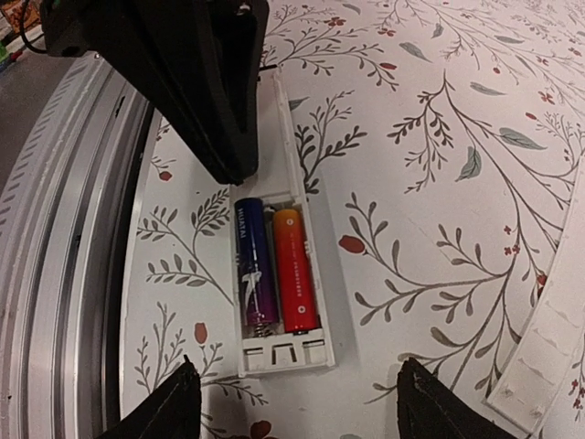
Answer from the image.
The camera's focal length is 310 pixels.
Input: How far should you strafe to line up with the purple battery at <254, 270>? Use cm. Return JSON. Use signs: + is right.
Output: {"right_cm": -1.4}
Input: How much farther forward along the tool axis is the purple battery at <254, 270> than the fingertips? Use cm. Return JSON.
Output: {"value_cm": 1.9}
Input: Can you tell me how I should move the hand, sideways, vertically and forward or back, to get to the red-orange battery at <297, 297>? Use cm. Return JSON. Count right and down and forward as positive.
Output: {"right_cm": 0.0, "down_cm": -2.5, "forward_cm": 1.2}
